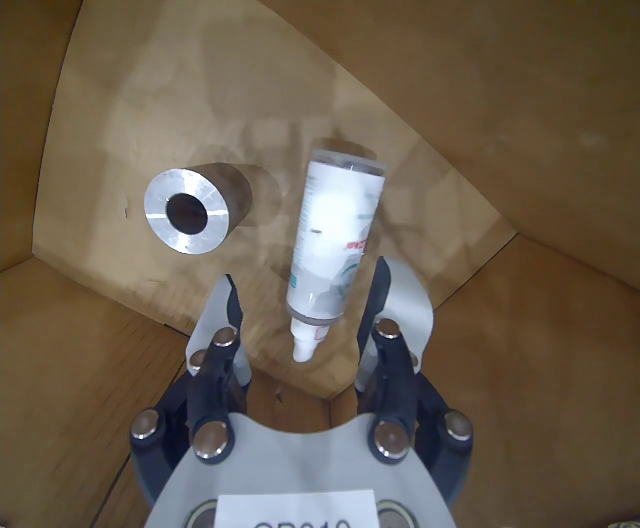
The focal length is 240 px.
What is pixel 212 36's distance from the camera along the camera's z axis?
0.118 meters

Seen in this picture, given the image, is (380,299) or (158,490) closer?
(158,490)

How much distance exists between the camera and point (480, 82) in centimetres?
6.5

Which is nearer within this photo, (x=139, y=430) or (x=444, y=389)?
(x=139, y=430)

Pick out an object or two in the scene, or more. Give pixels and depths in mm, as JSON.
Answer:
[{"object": "box floor", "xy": [150, 75], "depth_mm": 124}, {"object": "hollow metal cylinder", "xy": [192, 210], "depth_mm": 120}, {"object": "white bottle", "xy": [335, 235], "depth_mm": 111}]

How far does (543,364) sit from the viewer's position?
11.3 cm

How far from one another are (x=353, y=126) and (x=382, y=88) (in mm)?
25

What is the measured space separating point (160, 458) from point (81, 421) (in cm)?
11.1

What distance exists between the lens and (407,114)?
0.121 m

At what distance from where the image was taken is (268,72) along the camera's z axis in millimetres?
124

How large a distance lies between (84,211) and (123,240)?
30mm

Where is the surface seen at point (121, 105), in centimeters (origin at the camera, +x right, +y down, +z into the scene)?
(-10.8, -9.0, 13.0)

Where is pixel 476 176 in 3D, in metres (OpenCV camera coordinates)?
(0.092, -0.048, 0.131)

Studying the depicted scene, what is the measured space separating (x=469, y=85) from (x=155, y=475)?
0.139 metres

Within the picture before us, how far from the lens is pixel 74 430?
0.384ft

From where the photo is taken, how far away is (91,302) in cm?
17.2

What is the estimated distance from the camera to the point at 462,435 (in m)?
0.064

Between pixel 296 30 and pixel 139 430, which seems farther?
pixel 296 30
